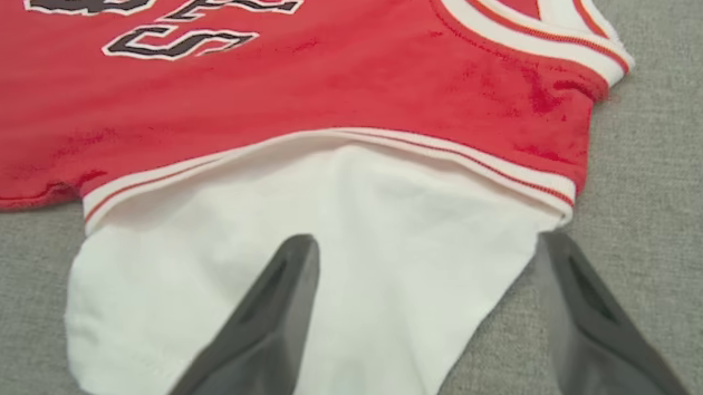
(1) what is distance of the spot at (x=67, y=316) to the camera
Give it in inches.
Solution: 6.4 in.
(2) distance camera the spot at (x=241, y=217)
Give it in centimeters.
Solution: 16.7 cm.
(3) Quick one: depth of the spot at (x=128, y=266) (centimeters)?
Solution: 16.7 cm.
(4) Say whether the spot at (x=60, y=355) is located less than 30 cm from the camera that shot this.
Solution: Yes.
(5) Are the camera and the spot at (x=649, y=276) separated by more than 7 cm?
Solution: Yes.
